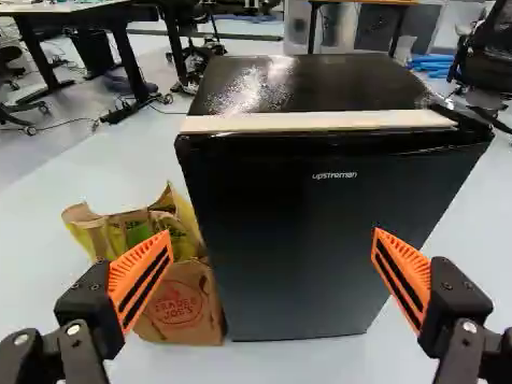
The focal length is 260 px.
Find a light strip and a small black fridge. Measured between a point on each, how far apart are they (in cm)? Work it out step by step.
Light strip: at (323, 119), depth ≈ 39.5 cm
Small black fridge: at (312, 224), depth ≈ 46.5 cm
Difference across the image ≈ 17.2 cm
Depth difference = 46.5 − 39.5 = 7.0 cm
Distance = √(difference across the image² + depth difference²) = √(17.2² + 7.0²) = 18.6 cm
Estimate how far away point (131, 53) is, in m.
1.874
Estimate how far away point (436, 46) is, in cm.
273.9
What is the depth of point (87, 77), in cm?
275.2
